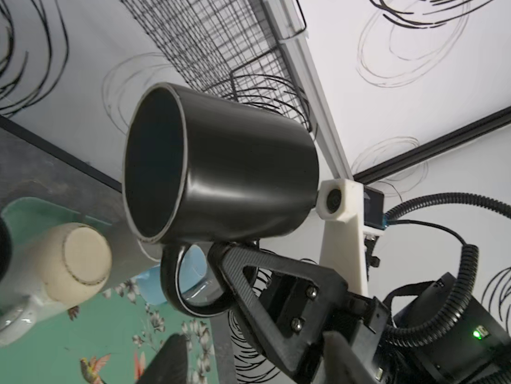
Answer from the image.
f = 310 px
The mug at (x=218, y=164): how far in front of the fingers, along the direction the hand points? No need to be exact. Don't use digits.
Seventy-one millimetres
left or right of the gripper, the mug?
Left
Is the handle positioned less than 200 millimetres from the arm's fingertips?
Yes
